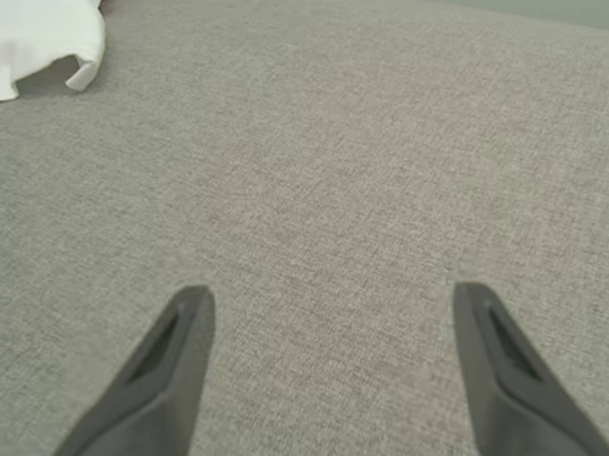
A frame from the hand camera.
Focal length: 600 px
the point at [131, 334] compared to the point at [199, 221], nearer: The point at [131, 334].
the point at [55, 144] depth value: 283 millimeters.
the point at [337, 140] / the point at [199, 221] distance: 73 millimeters.
estimated depth of the point at [337, 140]: 266 millimeters.
measured depth of the point at [299, 326]: 193 millimeters.
the point at [596, 34] distance from lens: 355 millimeters.
